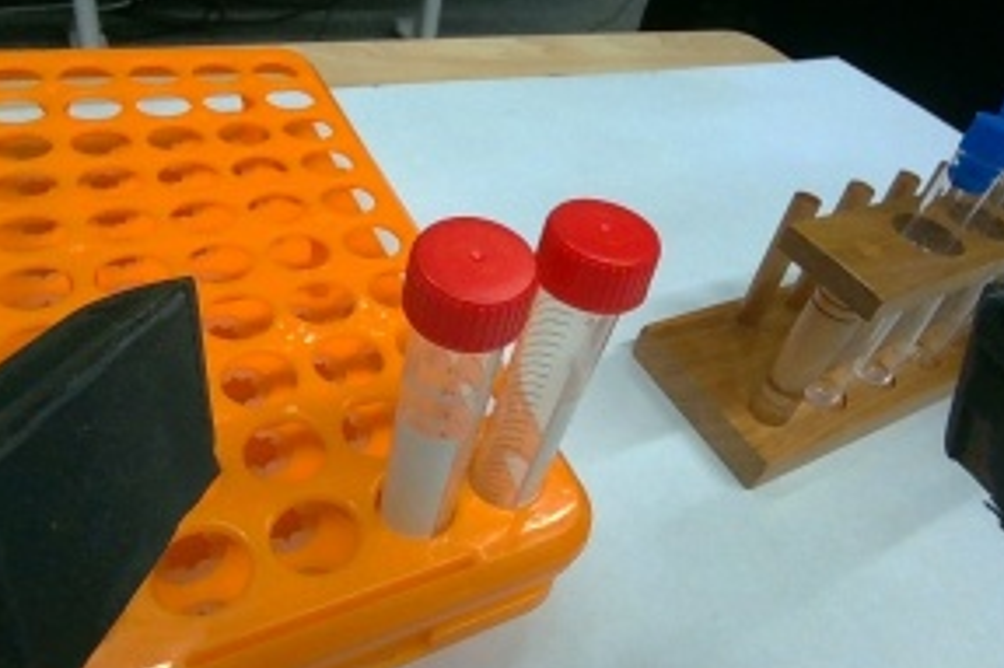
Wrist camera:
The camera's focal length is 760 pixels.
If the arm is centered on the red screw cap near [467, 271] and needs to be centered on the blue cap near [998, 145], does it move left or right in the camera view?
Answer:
right
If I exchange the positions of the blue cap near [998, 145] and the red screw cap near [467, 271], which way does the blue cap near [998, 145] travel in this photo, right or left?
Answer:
left
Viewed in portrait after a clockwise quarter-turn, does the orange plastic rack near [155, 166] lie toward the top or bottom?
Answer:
top
